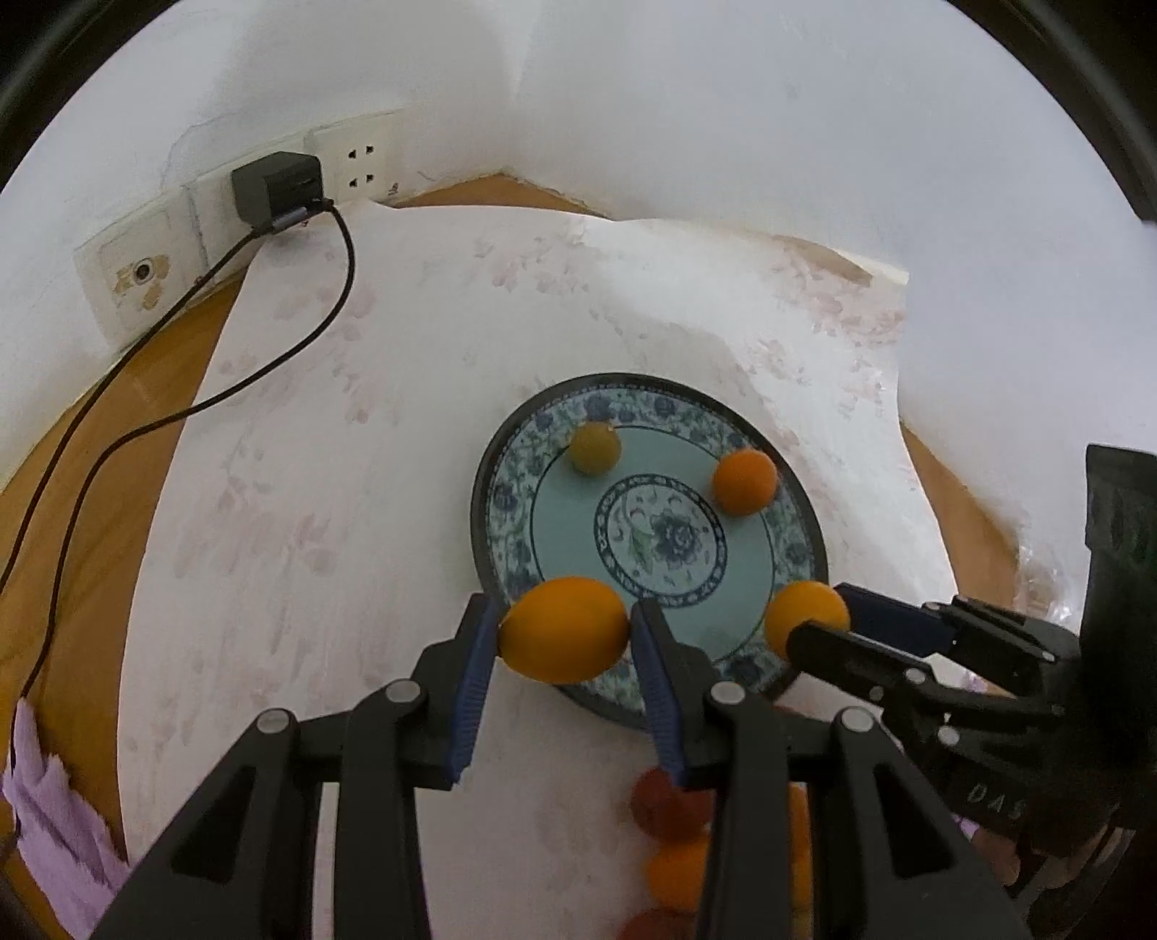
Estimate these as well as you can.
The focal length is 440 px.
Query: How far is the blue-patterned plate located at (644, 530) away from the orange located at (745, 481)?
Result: About 2 inches
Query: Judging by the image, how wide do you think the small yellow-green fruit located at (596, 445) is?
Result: About 1 inch
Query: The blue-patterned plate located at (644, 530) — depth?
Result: About 8 inches
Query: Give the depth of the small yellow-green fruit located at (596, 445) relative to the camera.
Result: About 8 inches
